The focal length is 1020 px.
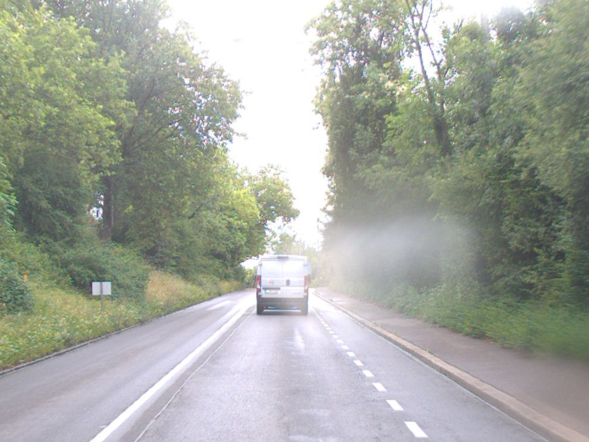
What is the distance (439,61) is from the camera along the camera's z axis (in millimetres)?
31051

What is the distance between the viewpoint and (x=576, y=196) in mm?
16701

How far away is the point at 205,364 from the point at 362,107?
93.1 ft

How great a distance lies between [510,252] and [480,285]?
237 cm

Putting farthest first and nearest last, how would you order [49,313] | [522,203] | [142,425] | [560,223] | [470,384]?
[49,313] → [522,203] → [560,223] → [470,384] → [142,425]

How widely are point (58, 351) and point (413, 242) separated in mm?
19843

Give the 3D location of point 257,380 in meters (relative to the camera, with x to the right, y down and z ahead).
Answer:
(-0.53, 2.21, 14.81)

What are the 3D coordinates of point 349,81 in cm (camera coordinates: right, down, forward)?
(256, -619, 4810)

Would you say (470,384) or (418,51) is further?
(418,51)

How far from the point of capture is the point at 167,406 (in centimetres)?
1178

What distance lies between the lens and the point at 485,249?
24.8m

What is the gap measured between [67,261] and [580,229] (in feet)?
77.6

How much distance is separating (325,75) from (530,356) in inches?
1330

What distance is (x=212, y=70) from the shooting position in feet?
169

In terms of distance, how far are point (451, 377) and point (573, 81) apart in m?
5.66

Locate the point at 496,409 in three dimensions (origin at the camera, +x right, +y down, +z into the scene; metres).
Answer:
(2.32, 2.06, 11.66)

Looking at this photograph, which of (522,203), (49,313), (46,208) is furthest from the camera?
(46,208)

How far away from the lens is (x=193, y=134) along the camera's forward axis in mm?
55538

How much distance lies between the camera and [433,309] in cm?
2926

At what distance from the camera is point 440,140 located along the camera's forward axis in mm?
31419

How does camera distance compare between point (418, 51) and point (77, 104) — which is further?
point (77, 104)

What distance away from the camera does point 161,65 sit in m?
47.7

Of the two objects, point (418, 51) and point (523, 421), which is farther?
point (418, 51)
